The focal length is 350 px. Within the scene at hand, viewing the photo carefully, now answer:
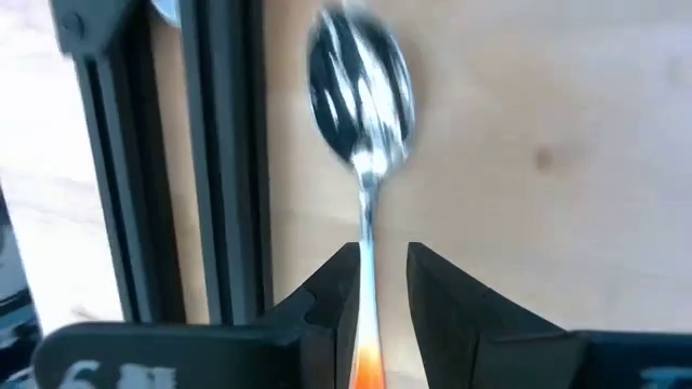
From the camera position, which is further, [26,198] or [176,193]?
[26,198]

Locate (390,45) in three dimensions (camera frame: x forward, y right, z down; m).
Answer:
(0.105, 0.013, -0.046)

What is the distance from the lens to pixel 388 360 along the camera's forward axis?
0.145 meters

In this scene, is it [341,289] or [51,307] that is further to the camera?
[51,307]

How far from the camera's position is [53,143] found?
185 millimetres

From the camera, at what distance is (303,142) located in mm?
132

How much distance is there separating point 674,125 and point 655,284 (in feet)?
0.150

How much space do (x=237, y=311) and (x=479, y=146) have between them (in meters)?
0.110

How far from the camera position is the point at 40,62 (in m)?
0.172

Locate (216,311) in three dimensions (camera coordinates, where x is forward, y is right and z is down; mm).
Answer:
(144, -55, 47)

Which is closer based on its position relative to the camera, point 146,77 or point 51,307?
point 146,77

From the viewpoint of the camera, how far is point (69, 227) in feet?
0.651

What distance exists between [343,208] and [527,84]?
0.072 m

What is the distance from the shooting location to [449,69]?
10.6cm

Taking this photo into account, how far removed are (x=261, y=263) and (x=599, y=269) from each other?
0.119 m

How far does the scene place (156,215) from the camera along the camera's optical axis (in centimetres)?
15.6

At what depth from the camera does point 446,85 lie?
107 millimetres

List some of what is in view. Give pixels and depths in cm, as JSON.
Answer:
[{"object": "orange-handled spoon", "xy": [362, 98], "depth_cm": 11.0}]
